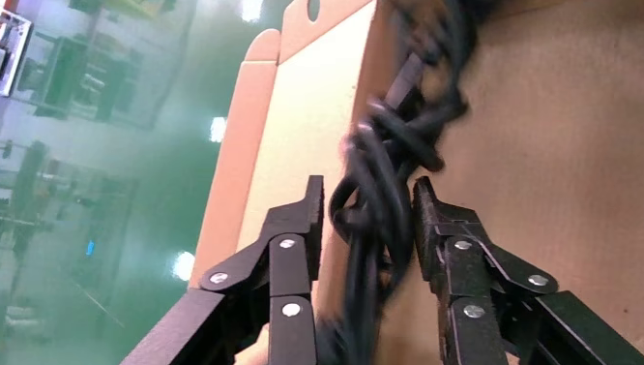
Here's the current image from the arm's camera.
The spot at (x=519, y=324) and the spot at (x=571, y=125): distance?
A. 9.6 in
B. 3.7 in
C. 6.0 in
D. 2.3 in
C
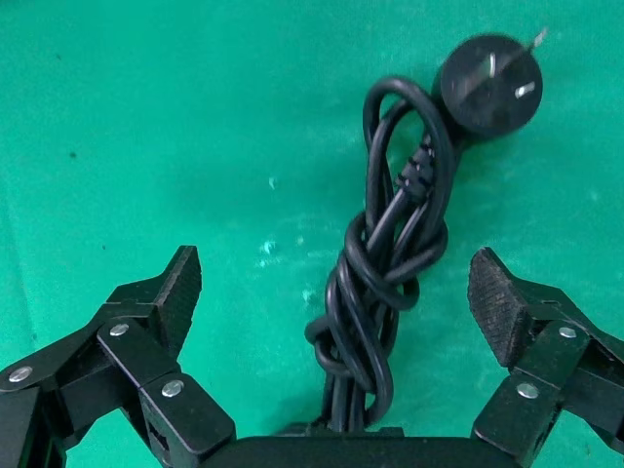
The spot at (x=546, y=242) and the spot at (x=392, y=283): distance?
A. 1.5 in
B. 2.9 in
B
